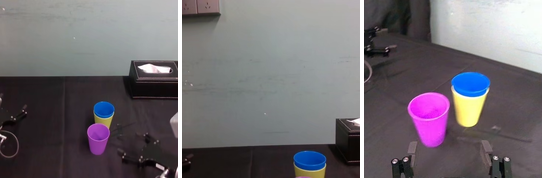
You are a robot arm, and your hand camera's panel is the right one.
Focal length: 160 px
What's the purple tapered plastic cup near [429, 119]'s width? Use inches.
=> It's about 2 in across.
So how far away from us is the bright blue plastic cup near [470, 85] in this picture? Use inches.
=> It's 12 in away.
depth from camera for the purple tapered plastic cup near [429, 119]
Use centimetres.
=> It's 22 cm away.
